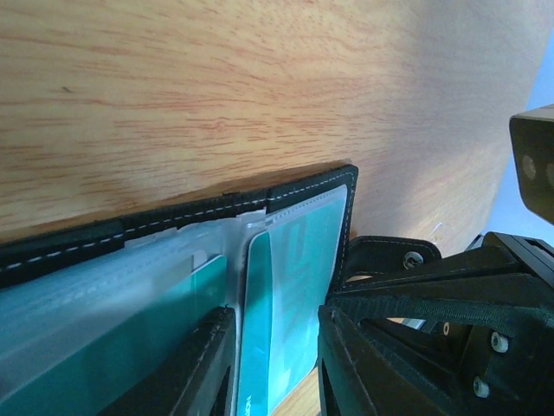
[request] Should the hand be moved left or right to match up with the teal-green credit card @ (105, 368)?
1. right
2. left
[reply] 2
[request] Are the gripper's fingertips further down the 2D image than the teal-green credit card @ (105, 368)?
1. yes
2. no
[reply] 2
